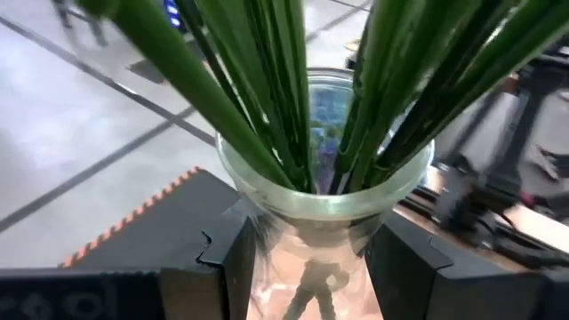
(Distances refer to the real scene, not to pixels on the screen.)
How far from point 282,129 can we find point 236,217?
0.031 m

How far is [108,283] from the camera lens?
34 millimetres

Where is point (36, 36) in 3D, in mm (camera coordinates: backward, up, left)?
(-2826, 1245, 2484)

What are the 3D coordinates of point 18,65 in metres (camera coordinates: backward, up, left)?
(-2.434, 0.828, 2.290)

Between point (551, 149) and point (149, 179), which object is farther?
point (551, 149)

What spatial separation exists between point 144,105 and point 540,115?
7.776 ft

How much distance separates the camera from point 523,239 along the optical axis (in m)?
0.623

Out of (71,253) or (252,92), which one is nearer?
(252,92)

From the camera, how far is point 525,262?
0.600 metres

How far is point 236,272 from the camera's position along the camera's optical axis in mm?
78

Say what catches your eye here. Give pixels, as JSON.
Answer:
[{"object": "clear glass vase", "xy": [324, 200]}]

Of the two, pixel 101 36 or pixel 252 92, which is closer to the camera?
pixel 252 92

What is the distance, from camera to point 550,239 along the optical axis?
642 mm

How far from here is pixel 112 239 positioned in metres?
1.441

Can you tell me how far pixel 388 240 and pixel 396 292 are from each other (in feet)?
0.045

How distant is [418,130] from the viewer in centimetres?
6.3

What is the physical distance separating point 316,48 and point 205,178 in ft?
6.398

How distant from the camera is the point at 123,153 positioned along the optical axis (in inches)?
73.81
